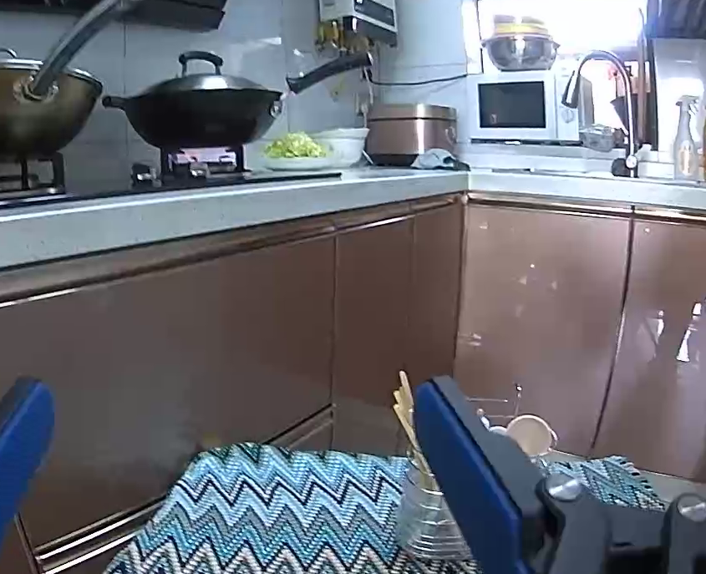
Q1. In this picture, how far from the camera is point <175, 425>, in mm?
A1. Roughly 606 mm.

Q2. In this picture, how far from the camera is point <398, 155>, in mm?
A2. Roughly 1667 mm.

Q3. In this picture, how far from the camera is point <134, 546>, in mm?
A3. Roughly 453 mm.

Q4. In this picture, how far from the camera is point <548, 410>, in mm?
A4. Roughly 1310 mm.

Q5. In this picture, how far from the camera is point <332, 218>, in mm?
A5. Roughly 815 mm.

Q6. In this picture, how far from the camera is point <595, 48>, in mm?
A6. Roughly 1527 mm.

